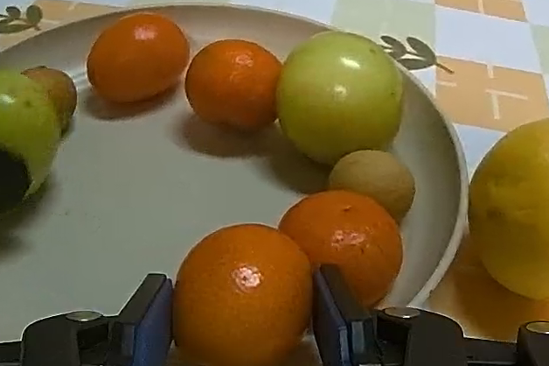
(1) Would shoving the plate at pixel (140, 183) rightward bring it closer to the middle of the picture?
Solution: yes
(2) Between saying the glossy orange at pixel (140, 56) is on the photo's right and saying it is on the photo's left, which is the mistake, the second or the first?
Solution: the first
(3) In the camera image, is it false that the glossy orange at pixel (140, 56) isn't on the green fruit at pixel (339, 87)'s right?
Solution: no
